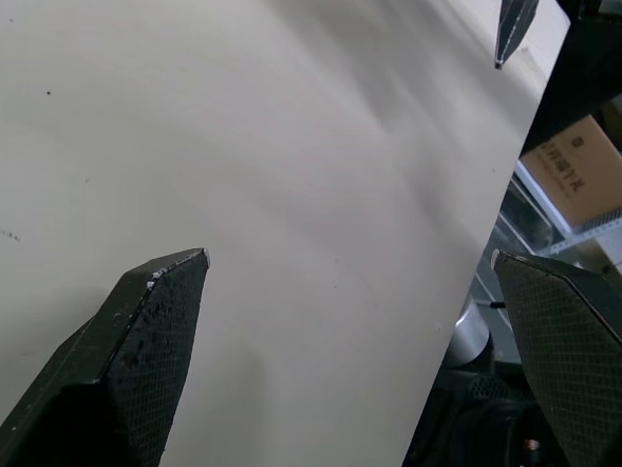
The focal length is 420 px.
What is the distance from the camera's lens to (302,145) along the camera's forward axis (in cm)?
17.6

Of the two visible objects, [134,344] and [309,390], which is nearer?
[134,344]

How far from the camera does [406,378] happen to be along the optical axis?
157 mm

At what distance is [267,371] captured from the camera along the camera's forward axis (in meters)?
0.126

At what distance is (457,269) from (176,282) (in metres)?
0.157

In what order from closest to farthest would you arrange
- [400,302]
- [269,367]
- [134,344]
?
[134,344] < [269,367] < [400,302]

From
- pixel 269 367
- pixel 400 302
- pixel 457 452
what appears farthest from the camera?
pixel 457 452

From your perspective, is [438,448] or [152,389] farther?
[438,448]

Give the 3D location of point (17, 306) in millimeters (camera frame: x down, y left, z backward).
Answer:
(17, 70, -99)

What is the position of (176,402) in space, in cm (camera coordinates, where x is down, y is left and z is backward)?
(3.2, 2.5, -7.9)

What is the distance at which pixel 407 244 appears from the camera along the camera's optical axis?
0.618 feet

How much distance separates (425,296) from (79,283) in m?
0.133

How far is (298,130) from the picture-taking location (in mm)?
179

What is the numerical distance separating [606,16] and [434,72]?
0.313 ft

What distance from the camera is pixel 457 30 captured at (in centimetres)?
33.2

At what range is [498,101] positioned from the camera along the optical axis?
0.320 metres

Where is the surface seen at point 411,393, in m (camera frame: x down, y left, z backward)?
(0.060, -0.038, -0.155)

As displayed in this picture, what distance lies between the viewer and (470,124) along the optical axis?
0.276 metres

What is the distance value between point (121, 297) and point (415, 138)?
0.194m

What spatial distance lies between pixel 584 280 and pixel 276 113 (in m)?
0.134

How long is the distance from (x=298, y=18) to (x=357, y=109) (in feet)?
0.185

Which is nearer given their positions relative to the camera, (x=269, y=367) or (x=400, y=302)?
(x=269, y=367)

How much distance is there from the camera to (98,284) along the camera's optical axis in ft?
0.360
